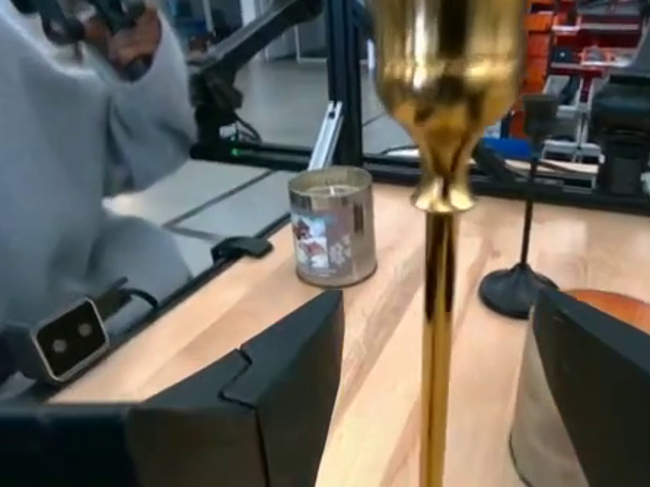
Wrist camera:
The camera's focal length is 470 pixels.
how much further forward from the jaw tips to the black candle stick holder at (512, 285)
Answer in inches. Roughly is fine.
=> 10 inches.
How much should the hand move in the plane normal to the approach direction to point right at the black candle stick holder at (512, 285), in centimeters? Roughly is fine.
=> 9 centimeters right; 13 centimeters down.
